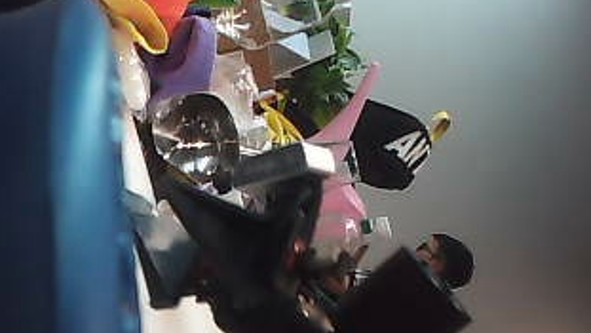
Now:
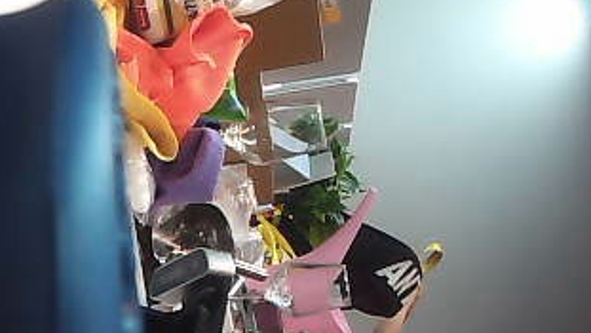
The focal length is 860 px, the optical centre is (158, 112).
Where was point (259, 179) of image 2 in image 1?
[257, 64]
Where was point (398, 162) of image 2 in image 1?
[400, 35]
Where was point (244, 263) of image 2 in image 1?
[250, 150]
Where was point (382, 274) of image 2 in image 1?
[392, 148]
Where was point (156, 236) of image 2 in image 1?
[157, 132]
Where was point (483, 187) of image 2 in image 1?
[487, 51]
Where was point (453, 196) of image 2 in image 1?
[457, 64]
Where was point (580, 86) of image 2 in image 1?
out of view
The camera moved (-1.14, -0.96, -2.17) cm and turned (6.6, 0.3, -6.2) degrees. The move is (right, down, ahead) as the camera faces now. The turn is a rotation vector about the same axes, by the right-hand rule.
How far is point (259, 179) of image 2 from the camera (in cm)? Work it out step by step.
Same point in image 1: (257, 64)
Lens distortion: small
Corrected for the turn = (257, 64) rotated by (-6.6, -0.3, 6.2) degrees = (252, 174)
Parallax in x = 252 - 259 = -7 px, too small to triangulate
Estimated depth ≈ 123.8 cm
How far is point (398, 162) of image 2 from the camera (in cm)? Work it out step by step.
Same point in image 1: (400, 35)
Lens distortion: small
Corrected for the turn = (400, 35) rotated by (-6.6, -0.3, 6.2) degrees = (396, 160)
Parallax in x = 396 - 398 = -2 px, too small to triangulate
Estimated depth ≈ 422.5 cm
